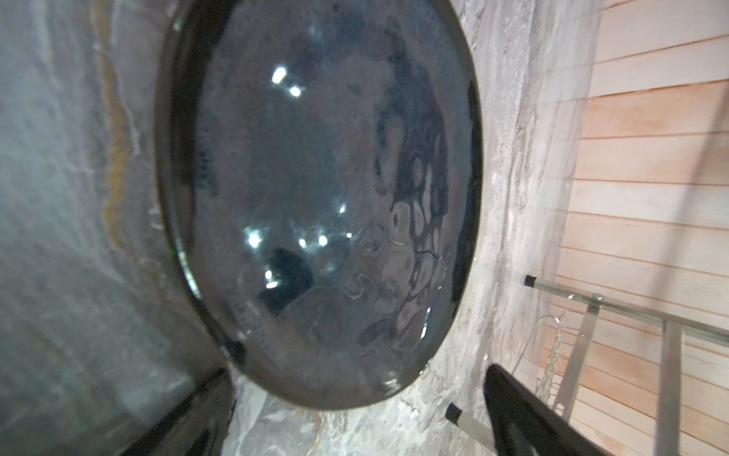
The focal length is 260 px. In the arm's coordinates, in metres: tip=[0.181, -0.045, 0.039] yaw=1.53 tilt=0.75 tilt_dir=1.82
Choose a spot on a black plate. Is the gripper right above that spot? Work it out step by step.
Black plate: at (317, 132)
Where the gripper would land: (305, 336)
Error right in the picture ≈ 0.000 m
Error up in the picture ≈ 0.082 m
Picture right, in the arm's axes = (cos(yaw), sin(yaw)) = (cos(1.53), sin(1.53)) = (0.041, 0.999)
Picture up, in the arm's axes = (-sin(yaw), cos(yaw)) = (-0.999, 0.041)
Move = error right · picture right + error up · picture up = 0.000 · (0.041, 0.999) + 0.082 · (-0.999, 0.041) = (-0.082, 0.003) m
Target = tip + move = (0.181, -0.045) + (-0.082, 0.003) = (0.099, -0.042) m
Length of the move = √((-0.082)² + 0.003²) = 0.082 m
Lined up (within 0.02 m)? 0.082 ≥ 0.02, so no
